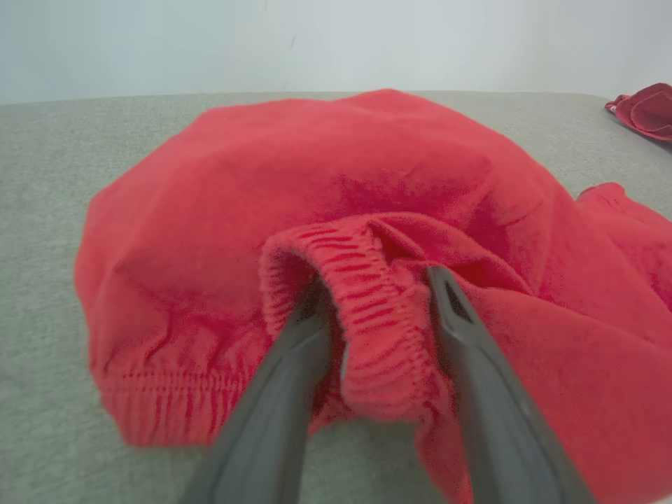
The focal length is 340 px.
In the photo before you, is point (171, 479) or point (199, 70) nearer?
point (171, 479)

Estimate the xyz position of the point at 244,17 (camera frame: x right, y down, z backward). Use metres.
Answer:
(-0.108, -0.281, -0.405)

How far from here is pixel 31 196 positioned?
0.169 m

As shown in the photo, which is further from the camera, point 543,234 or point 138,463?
point 543,234

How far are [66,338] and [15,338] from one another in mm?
16

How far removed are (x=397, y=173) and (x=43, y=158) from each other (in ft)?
0.648

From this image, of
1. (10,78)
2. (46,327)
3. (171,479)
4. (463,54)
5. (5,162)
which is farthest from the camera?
(463,54)

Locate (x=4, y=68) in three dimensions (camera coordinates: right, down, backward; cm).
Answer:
(-34.7, -19.2, -36.5)

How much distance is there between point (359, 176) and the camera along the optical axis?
4.27 inches

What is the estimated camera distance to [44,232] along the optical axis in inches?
6.01

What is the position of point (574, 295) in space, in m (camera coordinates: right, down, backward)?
(0.103, 0.018, -0.137)

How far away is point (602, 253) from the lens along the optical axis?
0.485ft

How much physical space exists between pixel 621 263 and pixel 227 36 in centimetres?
46.2

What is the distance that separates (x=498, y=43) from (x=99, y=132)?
0.599 meters

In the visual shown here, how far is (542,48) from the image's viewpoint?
0.574 metres

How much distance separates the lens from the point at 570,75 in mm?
642

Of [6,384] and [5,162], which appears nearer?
[6,384]

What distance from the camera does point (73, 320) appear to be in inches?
4.93

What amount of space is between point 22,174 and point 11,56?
11.86 inches

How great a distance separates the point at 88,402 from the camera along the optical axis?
108mm

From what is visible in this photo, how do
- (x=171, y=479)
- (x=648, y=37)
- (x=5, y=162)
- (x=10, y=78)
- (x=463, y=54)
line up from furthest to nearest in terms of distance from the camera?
1. (x=648, y=37)
2. (x=463, y=54)
3. (x=10, y=78)
4. (x=5, y=162)
5. (x=171, y=479)

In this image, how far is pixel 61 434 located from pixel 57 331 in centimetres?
3.6

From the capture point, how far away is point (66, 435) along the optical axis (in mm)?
102
